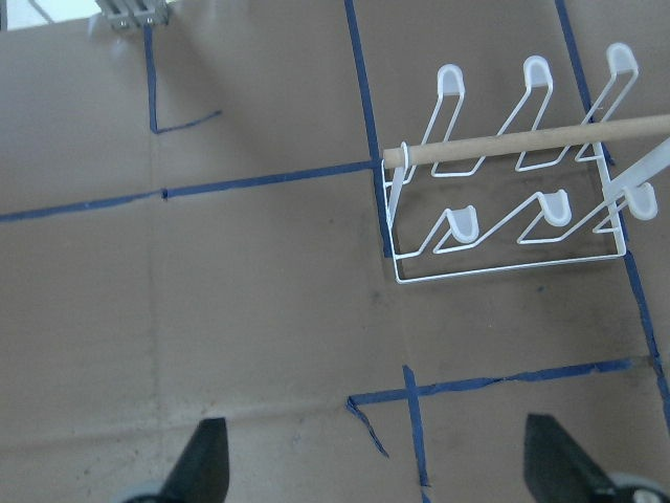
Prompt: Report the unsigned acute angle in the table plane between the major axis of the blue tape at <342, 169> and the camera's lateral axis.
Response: 7°

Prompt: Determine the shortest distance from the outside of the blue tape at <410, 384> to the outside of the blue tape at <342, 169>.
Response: 0.210 m

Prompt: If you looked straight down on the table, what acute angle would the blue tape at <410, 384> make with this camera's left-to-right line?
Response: 84°

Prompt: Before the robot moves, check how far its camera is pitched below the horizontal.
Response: 78°

